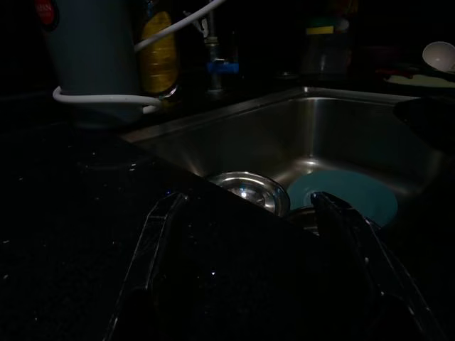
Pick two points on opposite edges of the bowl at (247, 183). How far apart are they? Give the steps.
Real size ≈ 14.2 cm
Opposite edges: (224, 172), (290, 205)
Size in pixels = √((290 − 224)² + (205 − 172)²) = 74 px
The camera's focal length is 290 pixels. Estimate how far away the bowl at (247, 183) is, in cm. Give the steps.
Depth = focal length × real size ÷ size in pixels = 290 × 14.2 ÷ 74 = 55.6 cm
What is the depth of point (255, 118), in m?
0.619
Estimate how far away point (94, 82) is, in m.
0.395
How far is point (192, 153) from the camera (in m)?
0.532
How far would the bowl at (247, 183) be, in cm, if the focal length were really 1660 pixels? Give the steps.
Depth = focal length × real size ÷ size in pixels = 1660 × 14.2 ÷ 74 = 318.5 cm
